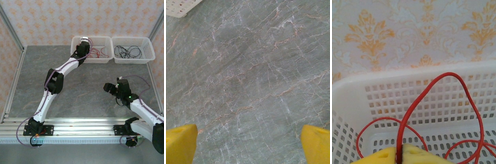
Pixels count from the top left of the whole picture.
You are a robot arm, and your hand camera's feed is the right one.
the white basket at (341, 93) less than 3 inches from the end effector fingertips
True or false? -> false
